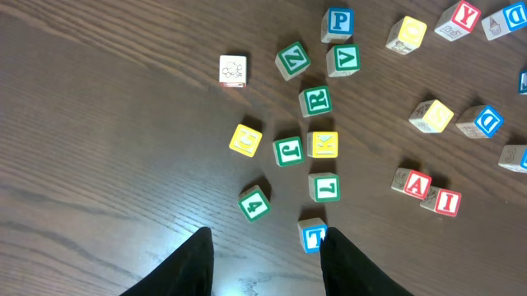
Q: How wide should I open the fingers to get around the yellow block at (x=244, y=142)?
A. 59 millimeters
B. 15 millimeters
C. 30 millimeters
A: C
